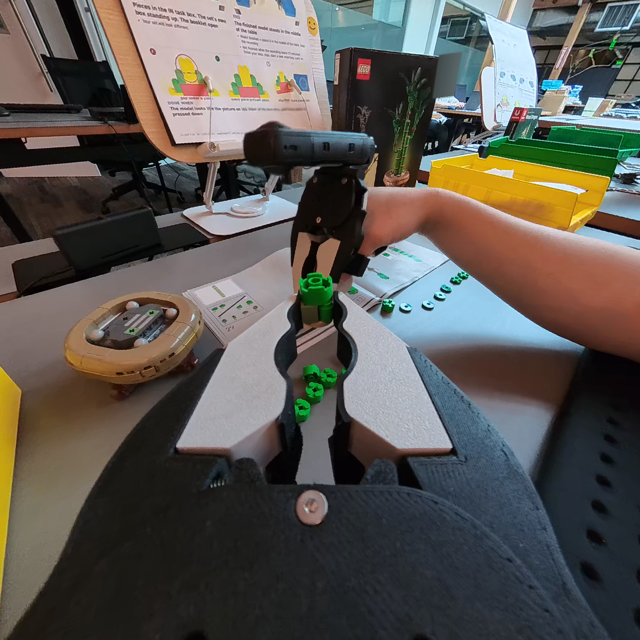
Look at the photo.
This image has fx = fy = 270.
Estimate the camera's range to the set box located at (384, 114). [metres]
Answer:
0.491
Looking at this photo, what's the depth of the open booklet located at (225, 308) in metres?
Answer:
0.333
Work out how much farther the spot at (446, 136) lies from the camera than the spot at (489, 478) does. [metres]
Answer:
3.736
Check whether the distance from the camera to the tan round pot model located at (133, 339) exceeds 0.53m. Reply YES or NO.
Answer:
NO
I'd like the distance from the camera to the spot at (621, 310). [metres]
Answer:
0.237
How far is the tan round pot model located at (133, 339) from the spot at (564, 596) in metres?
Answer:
0.257
